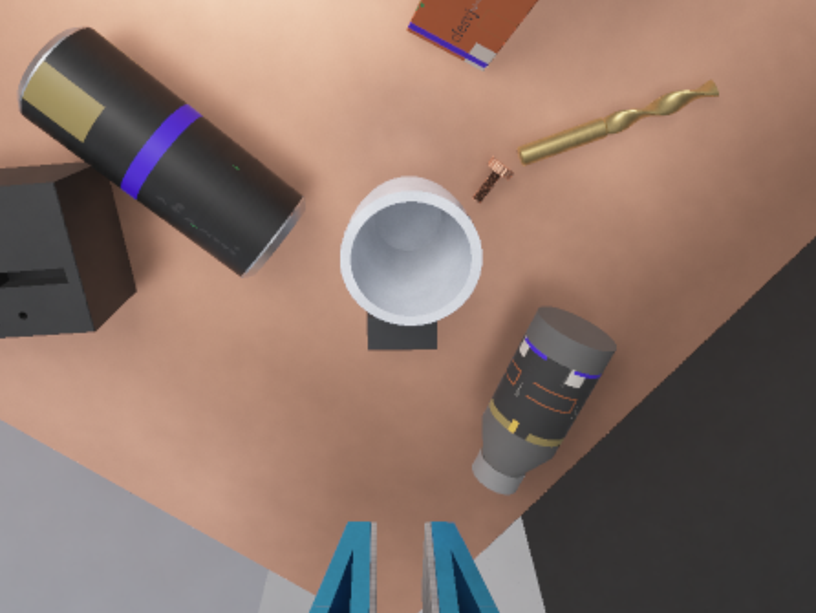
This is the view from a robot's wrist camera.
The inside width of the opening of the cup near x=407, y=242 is 5.4 centimetres.
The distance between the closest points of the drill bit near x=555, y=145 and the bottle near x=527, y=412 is 7.9 centimetres.
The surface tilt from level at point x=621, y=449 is 90°.
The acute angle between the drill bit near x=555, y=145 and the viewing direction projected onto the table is 73°.
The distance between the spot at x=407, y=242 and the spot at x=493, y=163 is 6.3 centimetres.
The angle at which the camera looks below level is 67°.
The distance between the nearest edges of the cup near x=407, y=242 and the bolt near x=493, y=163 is 1.2 centimetres.
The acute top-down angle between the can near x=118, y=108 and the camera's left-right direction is 41°.
